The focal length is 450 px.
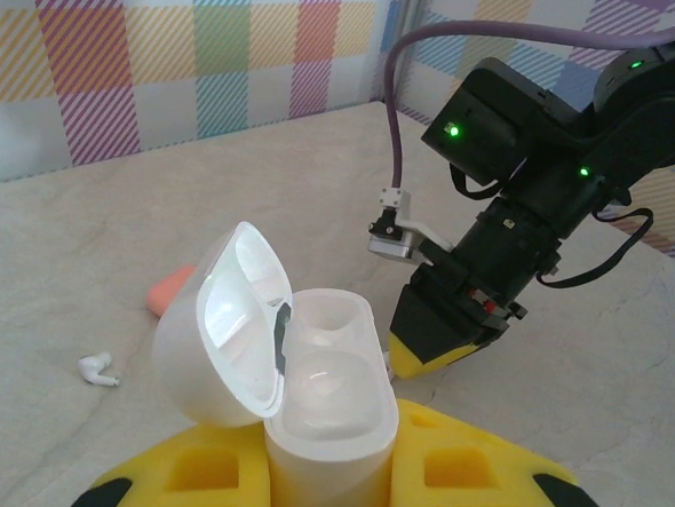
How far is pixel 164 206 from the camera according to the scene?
0.502m

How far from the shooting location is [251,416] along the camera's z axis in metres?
0.061

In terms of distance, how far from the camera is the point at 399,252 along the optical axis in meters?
0.363

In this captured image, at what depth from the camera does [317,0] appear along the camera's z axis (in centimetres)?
68.5

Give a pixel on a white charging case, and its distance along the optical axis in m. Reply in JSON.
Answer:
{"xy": [325, 385], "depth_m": 0.076}

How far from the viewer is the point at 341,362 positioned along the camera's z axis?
0.266 ft

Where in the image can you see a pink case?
[173, 286]

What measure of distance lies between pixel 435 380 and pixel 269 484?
0.343 meters

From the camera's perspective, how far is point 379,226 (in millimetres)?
362

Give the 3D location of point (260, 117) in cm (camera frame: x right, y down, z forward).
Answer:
(-12.5, -22.0, 72.4)

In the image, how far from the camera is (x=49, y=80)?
1.580ft

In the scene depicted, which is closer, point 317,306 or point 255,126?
point 317,306

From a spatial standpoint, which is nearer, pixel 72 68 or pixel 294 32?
pixel 72 68

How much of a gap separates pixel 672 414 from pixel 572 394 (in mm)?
90

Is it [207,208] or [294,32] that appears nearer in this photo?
[207,208]

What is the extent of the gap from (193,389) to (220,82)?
2.139 ft

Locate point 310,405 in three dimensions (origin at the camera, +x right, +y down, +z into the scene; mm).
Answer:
(-4, 24, 71)

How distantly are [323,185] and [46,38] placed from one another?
344 mm

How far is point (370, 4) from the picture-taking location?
0.767 metres
